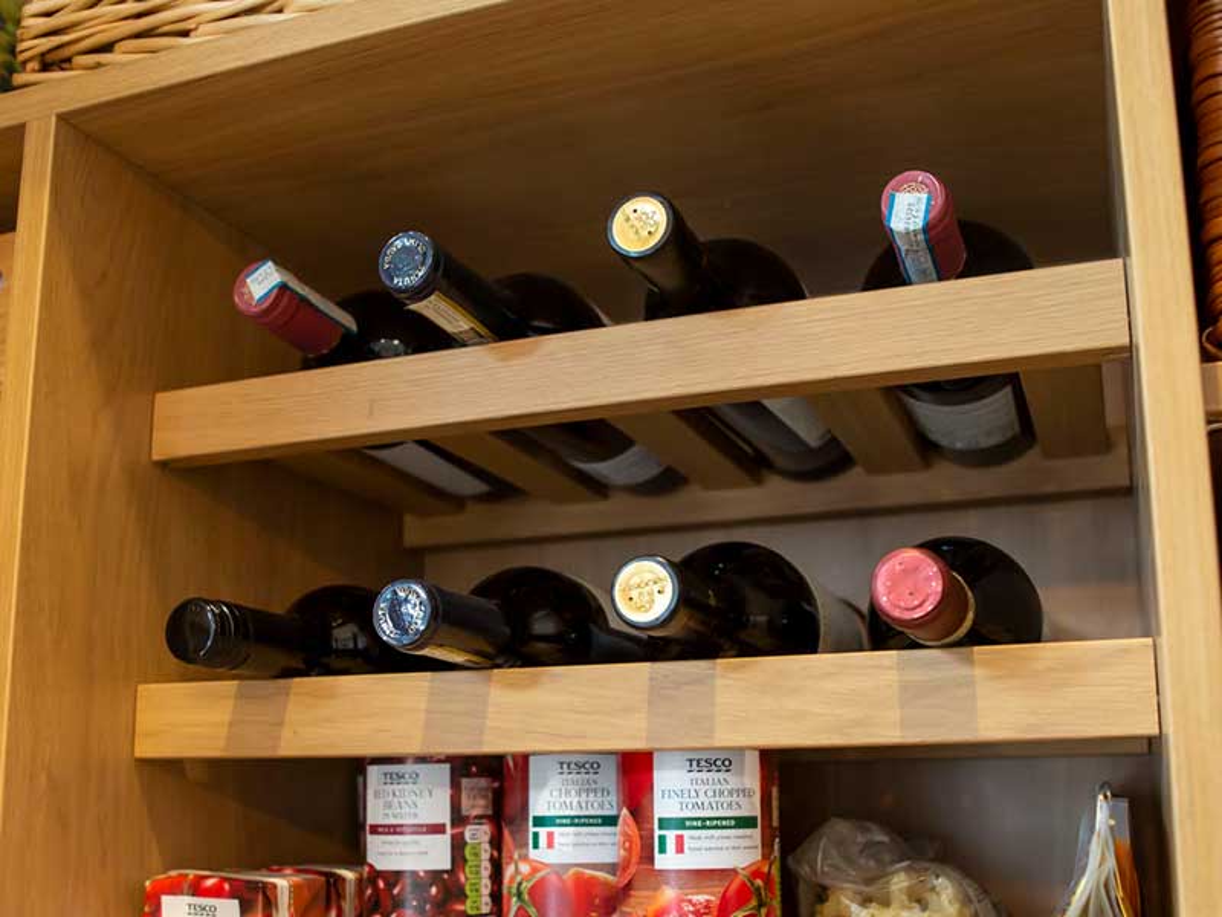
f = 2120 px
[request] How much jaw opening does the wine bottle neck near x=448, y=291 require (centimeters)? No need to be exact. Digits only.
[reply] 3
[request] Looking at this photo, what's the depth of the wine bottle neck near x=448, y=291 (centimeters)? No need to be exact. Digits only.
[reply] 91
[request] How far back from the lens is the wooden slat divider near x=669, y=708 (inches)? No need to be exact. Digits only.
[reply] 34
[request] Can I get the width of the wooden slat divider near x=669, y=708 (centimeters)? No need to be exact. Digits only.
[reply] 3
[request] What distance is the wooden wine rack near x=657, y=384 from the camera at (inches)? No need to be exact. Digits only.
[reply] 35
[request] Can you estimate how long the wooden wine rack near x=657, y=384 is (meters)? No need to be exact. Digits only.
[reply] 0.43
